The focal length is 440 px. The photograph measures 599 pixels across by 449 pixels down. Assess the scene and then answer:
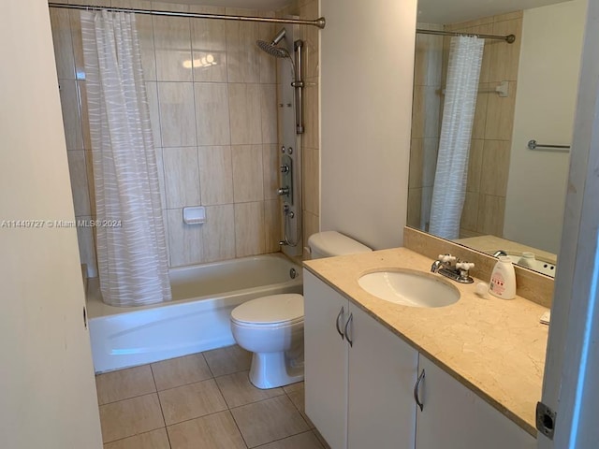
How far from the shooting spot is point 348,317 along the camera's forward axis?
162cm

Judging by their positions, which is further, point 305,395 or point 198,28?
point 198,28

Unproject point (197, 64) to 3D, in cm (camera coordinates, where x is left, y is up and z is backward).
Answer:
(74, 117, -323)

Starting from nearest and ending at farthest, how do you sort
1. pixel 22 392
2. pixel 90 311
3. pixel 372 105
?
pixel 22 392 → pixel 372 105 → pixel 90 311

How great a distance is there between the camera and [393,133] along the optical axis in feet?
7.10

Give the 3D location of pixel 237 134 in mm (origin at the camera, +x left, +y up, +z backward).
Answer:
(485, 703, -3465)

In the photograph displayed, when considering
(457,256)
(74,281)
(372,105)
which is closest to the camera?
(74,281)

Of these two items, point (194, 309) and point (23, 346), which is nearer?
point (23, 346)

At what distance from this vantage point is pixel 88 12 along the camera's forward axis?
2.48 metres

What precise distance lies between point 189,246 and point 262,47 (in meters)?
1.59

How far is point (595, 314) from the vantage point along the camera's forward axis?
0.54 m

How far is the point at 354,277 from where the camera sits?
1.76 metres

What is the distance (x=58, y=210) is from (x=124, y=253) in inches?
68.4

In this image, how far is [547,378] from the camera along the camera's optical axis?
61 cm

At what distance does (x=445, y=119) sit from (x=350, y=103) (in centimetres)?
68

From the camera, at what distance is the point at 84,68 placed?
2645 millimetres

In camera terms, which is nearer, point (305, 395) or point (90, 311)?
point (305, 395)

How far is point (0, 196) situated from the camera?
0.69m

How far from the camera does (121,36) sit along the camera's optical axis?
254cm

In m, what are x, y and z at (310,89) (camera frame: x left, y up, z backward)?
(-0.07, 0.89, -2.92)

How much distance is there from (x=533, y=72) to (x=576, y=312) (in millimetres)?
1186

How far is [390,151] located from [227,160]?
5.38ft

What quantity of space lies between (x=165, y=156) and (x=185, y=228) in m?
0.58
